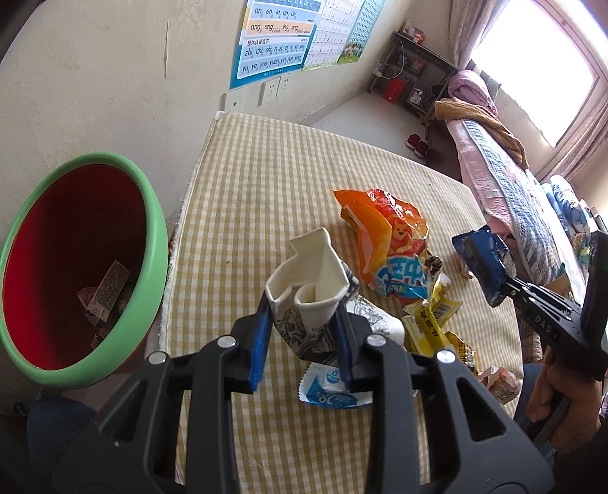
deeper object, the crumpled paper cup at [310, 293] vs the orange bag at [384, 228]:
The orange bag
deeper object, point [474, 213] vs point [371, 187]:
Point [474, 213]
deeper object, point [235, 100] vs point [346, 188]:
Point [235, 100]
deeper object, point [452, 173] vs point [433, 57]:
Point [433, 57]
